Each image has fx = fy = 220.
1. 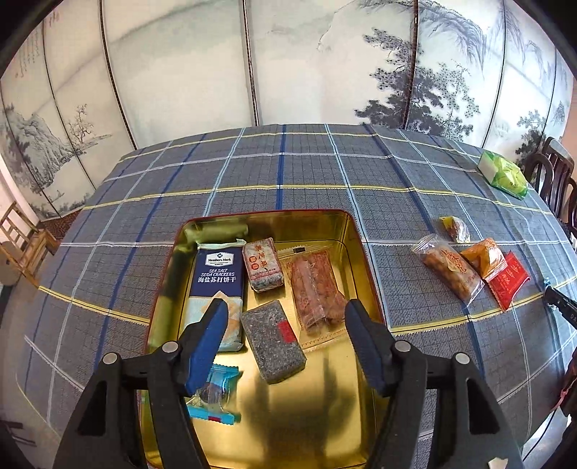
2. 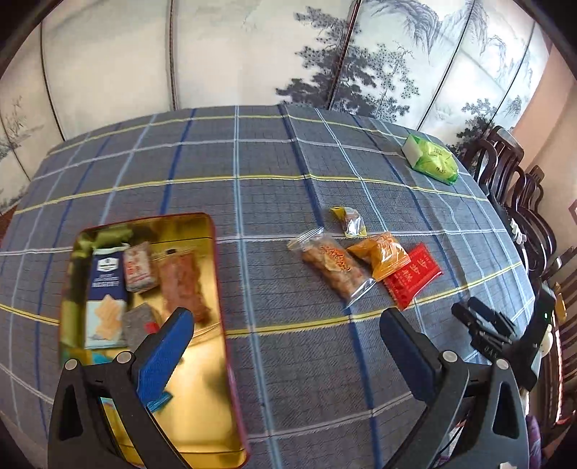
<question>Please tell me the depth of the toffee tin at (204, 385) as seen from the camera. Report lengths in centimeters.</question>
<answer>17.0 cm</answer>
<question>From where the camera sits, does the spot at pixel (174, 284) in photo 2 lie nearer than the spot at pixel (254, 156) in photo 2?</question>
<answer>yes</answer>
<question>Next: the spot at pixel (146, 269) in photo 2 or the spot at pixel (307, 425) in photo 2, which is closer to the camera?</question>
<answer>the spot at pixel (307, 425) in photo 2</answer>
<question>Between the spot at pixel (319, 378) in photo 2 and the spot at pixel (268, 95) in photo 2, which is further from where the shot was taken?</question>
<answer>the spot at pixel (268, 95) in photo 2</answer>
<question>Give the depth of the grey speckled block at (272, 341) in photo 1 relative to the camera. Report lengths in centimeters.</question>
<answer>16.0 cm</answer>
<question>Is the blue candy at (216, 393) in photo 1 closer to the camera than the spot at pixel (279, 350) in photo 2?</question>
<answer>yes</answer>
